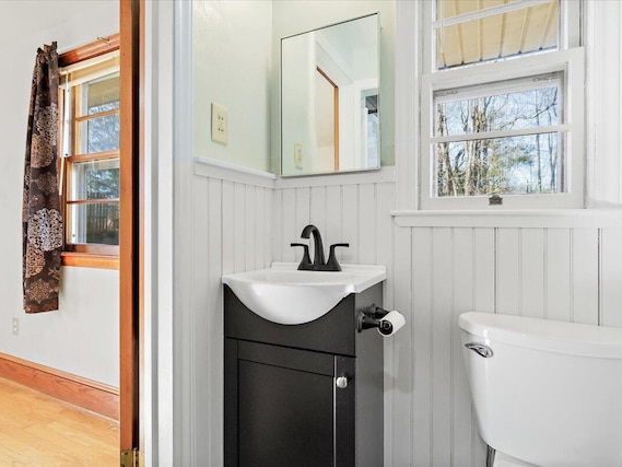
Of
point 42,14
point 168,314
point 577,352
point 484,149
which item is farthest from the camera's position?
point 42,14

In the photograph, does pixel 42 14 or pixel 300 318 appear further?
pixel 42 14

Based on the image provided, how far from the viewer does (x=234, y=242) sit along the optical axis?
1.28 m

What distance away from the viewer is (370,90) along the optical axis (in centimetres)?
137

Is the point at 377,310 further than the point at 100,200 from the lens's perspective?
No

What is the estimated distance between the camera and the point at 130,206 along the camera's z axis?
115cm

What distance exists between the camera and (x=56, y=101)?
6.78 ft

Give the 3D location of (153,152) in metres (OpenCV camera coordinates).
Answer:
(-0.47, -0.24, 1.09)

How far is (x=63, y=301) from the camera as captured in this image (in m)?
2.10

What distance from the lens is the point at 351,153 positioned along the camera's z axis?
139 cm

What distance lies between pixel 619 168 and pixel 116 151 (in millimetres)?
2188

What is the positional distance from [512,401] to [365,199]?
0.77 meters

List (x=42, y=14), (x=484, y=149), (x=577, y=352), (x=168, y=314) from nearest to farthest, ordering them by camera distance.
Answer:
1. (x=577, y=352)
2. (x=168, y=314)
3. (x=484, y=149)
4. (x=42, y=14)

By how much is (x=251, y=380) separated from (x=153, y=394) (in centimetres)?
29

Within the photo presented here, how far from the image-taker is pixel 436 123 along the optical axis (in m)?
1.35

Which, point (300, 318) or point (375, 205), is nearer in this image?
point (300, 318)

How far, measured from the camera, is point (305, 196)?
147cm

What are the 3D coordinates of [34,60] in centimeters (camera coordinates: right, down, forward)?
(-168, -105, 223)

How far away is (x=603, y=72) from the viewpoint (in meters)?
1.06

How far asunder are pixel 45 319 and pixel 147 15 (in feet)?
6.26

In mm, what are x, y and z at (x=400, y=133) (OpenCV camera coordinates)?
(321, -356, 1311)

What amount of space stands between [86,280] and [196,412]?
1280 mm

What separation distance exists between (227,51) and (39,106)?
144 centimetres
